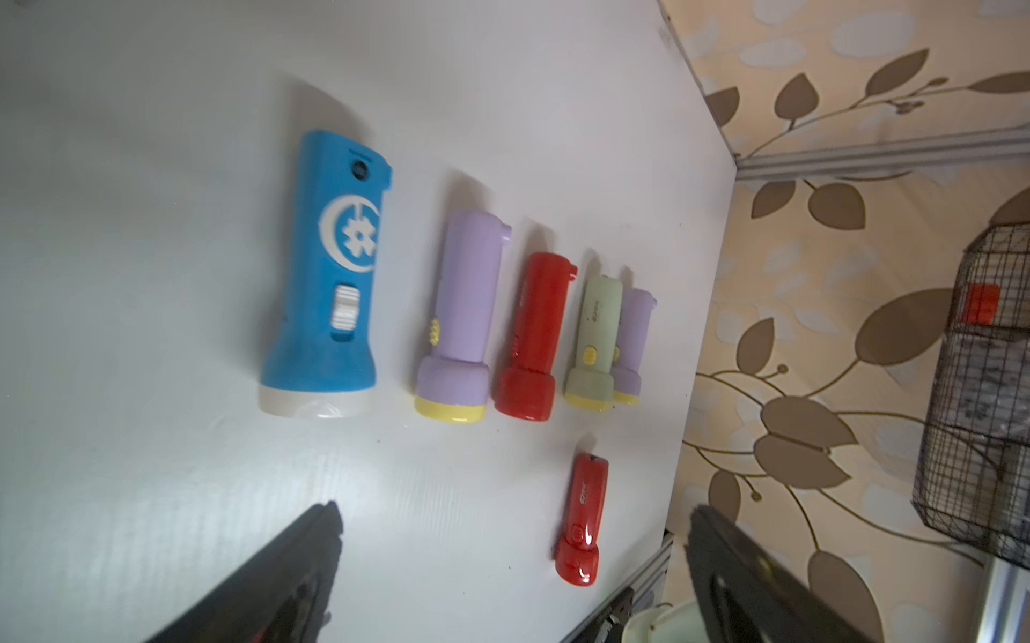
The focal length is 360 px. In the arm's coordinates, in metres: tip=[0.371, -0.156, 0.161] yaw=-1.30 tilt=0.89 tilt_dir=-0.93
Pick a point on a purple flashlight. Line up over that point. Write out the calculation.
Purple flashlight: pixel (452, 384)
Going straight down, the gripper lands at: (347, 415)
Error right in the image ≈ 0.064 m
Error up in the image ≈ -0.005 m (measured in the arm's xy plane; from this camera angle, the point appears above the landing spot)
Image right, in the arm's axes = (cos(yaw), sin(yaw)) = (cos(-1.30), sin(-1.30)) = (0.267, -0.964)
Image up, in the arm's axes = (-sin(yaw), cos(yaw)) = (0.964, 0.267)
Move = error right · image right + error up · image up = 0.064 · (0.267, -0.964) + (-0.005) · (0.964, 0.267) = (0.012, -0.063) m
Goal = tip + move = (0.371, -0.156) + (0.012, -0.063) = (0.383, -0.219) m
Length of the move = √(0.012² + (-0.063)²) = 0.064 m
Lined up before moving (within 0.02 m)? 0.064 ≥ 0.02, so no
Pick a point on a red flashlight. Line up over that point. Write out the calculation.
Red flashlight: pixel (523, 398)
Going straight down, the gripper lands at: (347, 415)
Error right in the image ≈ 0.132 m
Error up in the image ≈ -0.034 m (measured in the arm's xy plane; from this camera angle, the point appears above the landing spot)
Image right, in the arm's axes = (cos(yaw), sin(yaw)) = (cos(-1.30), sin(-1.30)) = (0.267, -0.964)
Image up, in the arm's axes = (-sin(yaw), cos(yaw)) = (0.964, 0.267)
Move = error right · image right + error up · image up = 0.132 · (0.267, -0.964) + (-0.034) · (0.964, 0.267) = (0.002, -0.136) m
Goal = tip + move = (0.371, -0.156) + (0.002, -0.136) = (0.373, -0.292) m
Length of the move = √(0.002² + (-0.136)²) = 0.136 m
Lined up before moving (within 0.02 m)? 0.136 ≥ 0.02, so no
